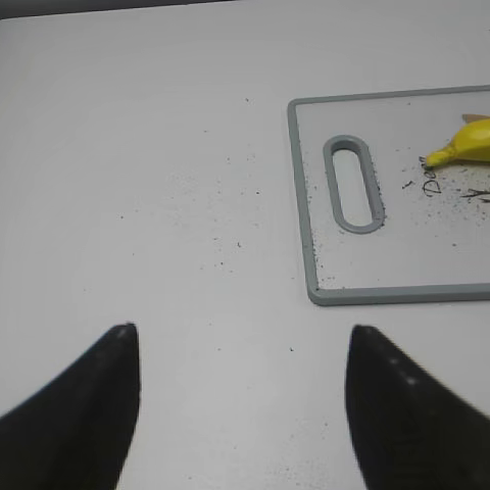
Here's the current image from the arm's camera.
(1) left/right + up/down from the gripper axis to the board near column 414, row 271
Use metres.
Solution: 0.131 to the right / 0.087 down
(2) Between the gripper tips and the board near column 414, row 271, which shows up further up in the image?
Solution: the board near column 414, row 271
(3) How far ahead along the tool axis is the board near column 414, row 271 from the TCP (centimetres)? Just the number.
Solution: 24.0
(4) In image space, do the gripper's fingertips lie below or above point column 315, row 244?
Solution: below
